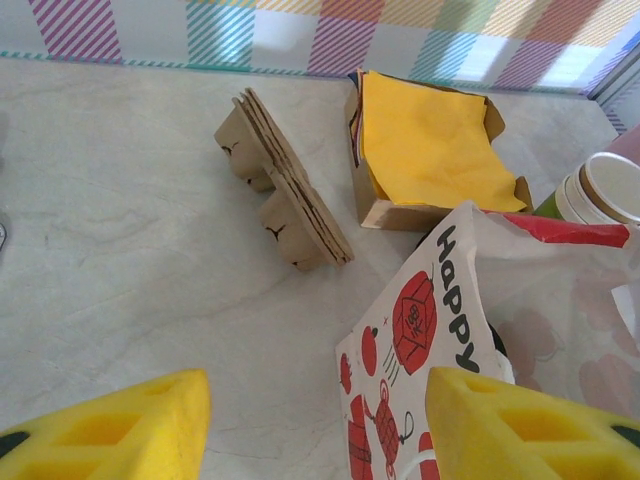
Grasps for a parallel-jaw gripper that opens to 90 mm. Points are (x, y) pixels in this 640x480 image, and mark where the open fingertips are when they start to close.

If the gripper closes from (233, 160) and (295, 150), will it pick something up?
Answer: Yes

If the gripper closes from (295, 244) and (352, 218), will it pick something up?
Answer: No

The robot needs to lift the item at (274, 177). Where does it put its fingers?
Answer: [[250, 191], [313, 170]]

